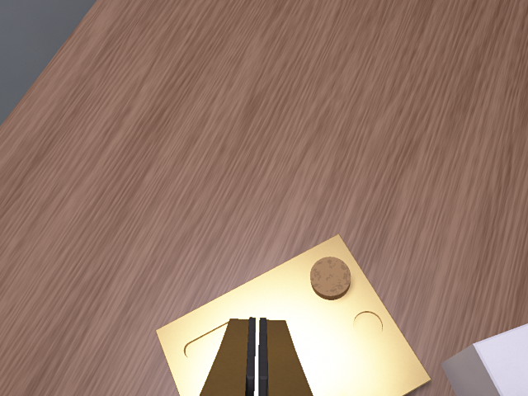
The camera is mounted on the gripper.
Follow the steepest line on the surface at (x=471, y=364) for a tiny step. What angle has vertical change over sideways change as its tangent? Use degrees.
90
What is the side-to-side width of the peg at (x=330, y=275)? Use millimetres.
22
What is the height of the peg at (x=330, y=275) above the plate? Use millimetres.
9
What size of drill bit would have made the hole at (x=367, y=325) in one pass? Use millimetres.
15
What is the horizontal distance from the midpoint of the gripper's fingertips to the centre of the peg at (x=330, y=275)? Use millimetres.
52
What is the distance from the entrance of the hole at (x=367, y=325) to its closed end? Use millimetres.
3
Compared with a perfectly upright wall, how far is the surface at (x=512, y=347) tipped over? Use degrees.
90
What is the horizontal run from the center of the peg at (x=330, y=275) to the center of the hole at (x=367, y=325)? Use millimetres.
30
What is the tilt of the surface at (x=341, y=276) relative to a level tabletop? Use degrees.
0
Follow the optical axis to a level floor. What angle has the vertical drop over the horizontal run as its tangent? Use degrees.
62
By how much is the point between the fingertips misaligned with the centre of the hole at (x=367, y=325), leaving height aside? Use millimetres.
47
